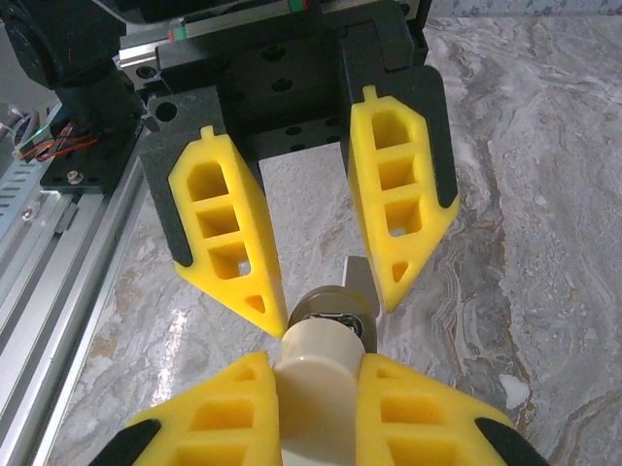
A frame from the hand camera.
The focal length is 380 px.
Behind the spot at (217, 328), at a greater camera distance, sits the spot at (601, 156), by 10 centimetres.
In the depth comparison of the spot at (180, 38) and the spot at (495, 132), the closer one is the spot at (180, 38).
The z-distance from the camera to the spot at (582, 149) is 38 centimetres.
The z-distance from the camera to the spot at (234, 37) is 10 centimetres.
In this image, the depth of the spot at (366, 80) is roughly 10 centimetres.
